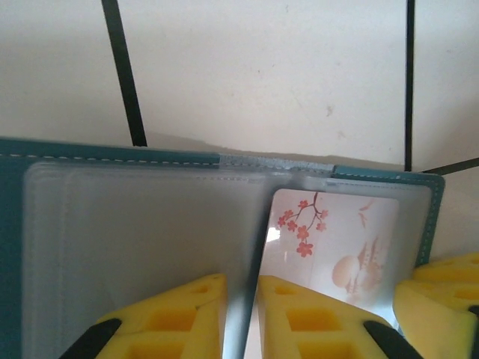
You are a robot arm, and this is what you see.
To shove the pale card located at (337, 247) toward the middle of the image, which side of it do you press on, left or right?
right
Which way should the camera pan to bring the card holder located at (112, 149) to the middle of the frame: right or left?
left
